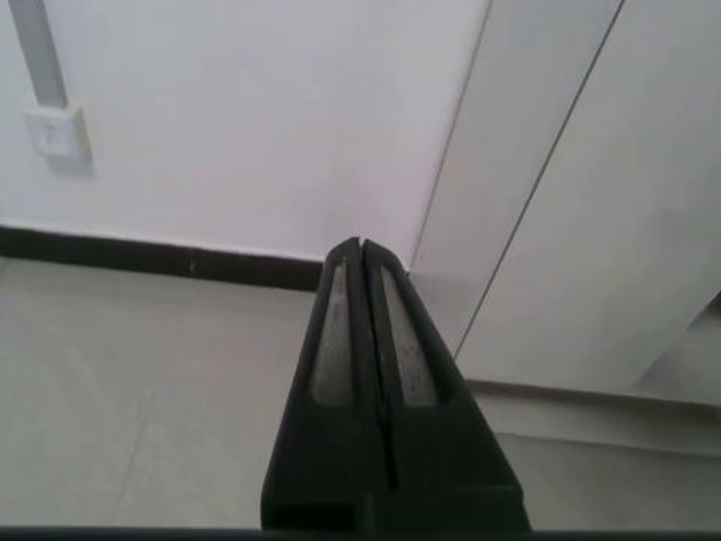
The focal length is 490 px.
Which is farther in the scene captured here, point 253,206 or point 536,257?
point 253,206

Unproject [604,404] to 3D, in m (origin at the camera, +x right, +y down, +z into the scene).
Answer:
(0.340, 0.189, 0.707)

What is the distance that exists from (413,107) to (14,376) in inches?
23.18

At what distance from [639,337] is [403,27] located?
41.3cm

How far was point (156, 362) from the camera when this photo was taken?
2.017ft

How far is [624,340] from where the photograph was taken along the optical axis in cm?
53.7

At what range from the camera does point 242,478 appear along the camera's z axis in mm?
538

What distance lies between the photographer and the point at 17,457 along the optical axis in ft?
1.66

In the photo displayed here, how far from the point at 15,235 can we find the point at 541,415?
0.77 metres

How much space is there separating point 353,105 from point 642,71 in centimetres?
31.4

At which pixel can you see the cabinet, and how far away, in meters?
[624,196], 0.413 meters

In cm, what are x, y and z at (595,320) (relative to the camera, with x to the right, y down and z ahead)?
(23.6, 5.1, 51.2)

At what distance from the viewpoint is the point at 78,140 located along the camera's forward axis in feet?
1.86

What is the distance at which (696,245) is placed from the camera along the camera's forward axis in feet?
1.48

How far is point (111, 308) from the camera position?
25.87 inches

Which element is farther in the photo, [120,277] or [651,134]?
[120,277]

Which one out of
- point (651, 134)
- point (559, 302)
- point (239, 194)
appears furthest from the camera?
point (239, 194)

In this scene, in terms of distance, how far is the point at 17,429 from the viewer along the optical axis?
1.724ft
